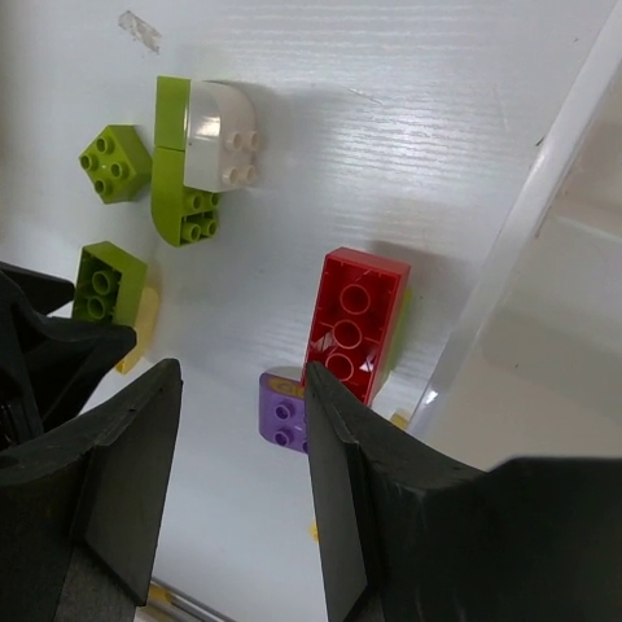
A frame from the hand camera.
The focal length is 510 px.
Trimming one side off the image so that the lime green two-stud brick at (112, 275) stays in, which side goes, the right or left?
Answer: right
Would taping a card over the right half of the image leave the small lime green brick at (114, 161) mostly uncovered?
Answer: yes
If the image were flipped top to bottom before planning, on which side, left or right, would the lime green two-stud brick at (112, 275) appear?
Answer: left
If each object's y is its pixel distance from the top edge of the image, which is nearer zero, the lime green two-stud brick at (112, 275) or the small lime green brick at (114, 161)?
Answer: the small lime green brick
